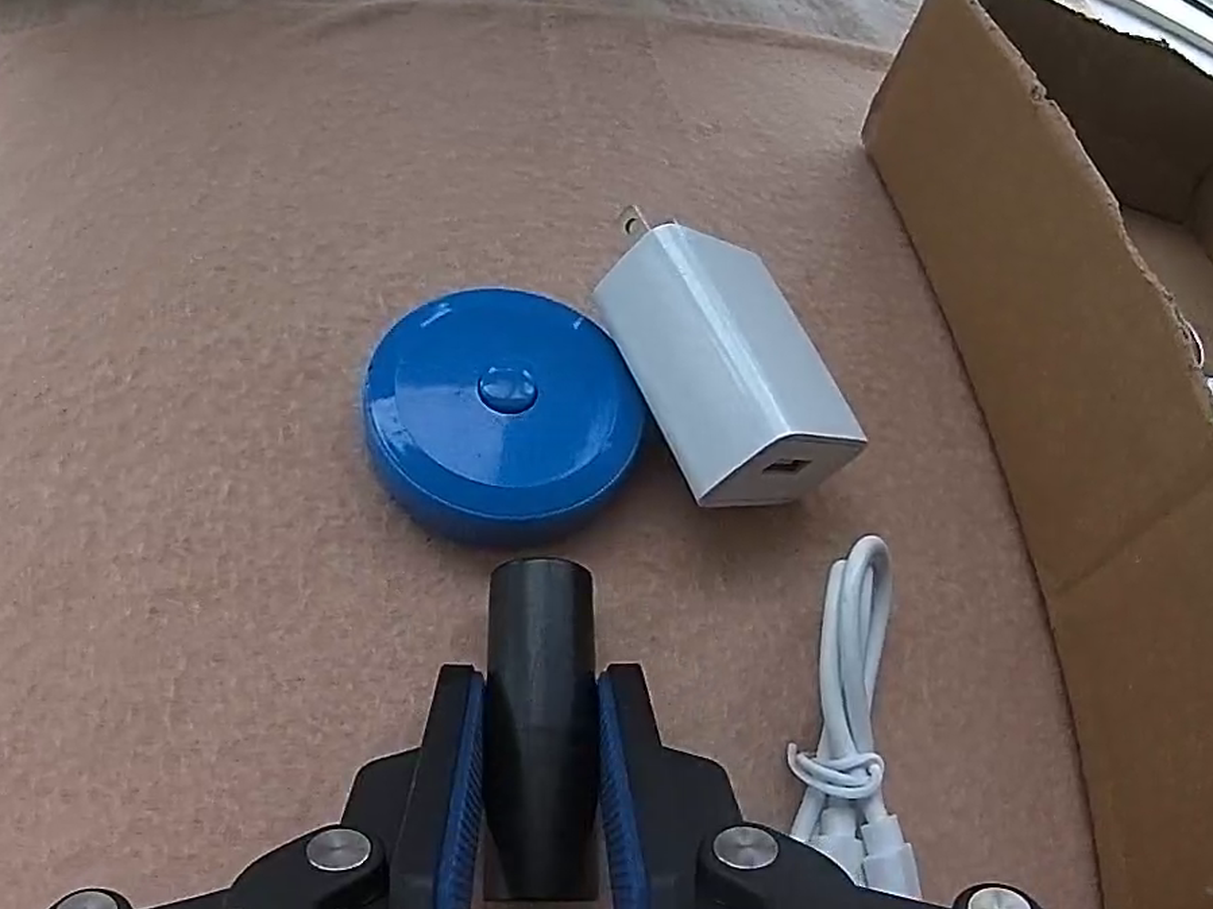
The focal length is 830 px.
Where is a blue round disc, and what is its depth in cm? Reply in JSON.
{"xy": [505, 420], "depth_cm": 13.7}
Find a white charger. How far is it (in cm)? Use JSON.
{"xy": [727, 379], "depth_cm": 12.9}
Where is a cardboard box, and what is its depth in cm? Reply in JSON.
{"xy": [1031, 444], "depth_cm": 15.3}
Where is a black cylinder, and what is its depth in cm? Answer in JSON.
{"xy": [541, 660], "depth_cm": 11.8}
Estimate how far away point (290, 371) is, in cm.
15.1
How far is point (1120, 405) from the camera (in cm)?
12.4
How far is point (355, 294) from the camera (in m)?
0.162
